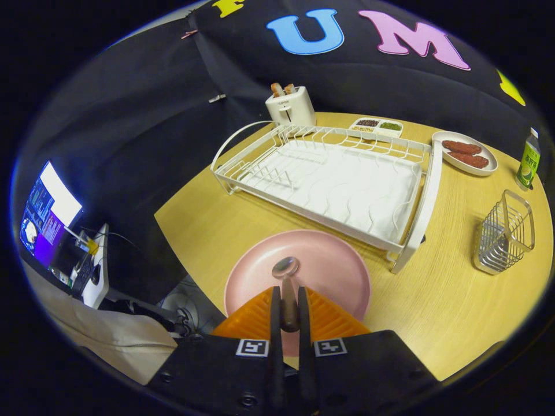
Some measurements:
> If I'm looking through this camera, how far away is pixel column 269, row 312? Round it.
Close to 10 cm.
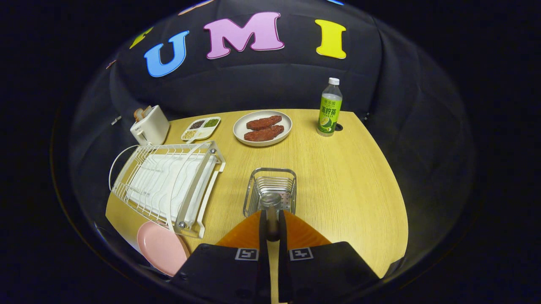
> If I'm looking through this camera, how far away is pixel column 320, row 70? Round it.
Close to 49 cm.
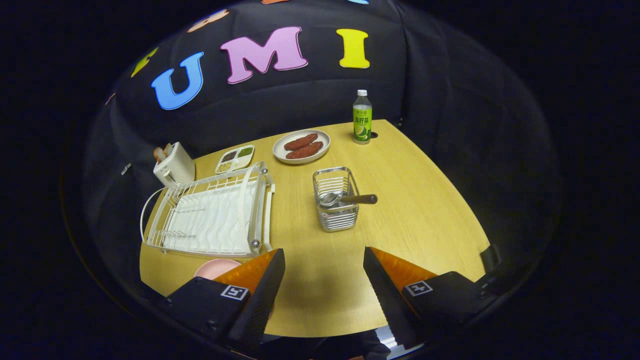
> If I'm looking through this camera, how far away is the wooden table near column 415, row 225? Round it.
Close to 29 cm.
